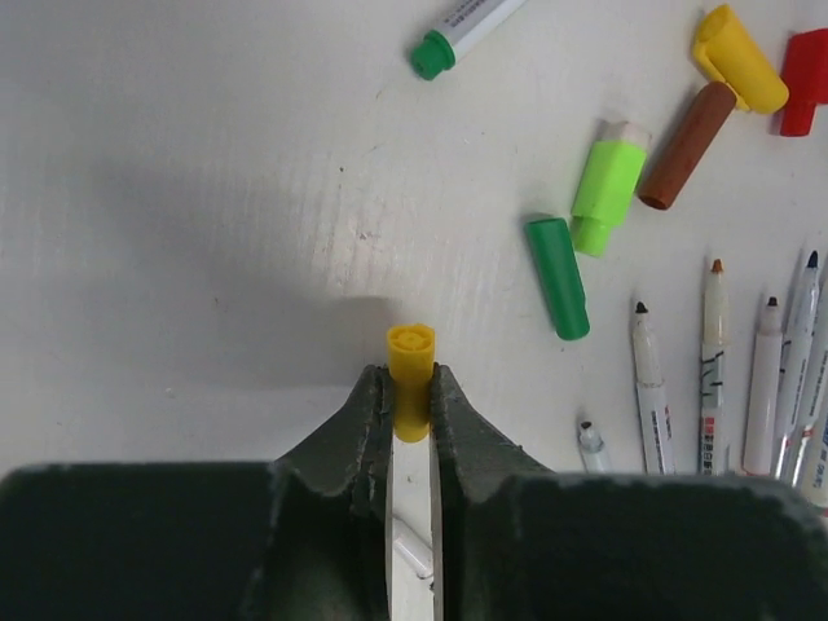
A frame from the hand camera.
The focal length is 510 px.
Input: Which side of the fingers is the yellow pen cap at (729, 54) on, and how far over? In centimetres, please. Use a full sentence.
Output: The side-to-side move that centers the gripper on the yellow pen cap at (729, 54) is 9.9cm to the right.
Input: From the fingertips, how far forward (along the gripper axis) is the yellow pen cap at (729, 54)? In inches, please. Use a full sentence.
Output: The forward distance from the fingertips along the gripper's pointing direction to the yellow pen cap at (729, 54) is 3.3in.
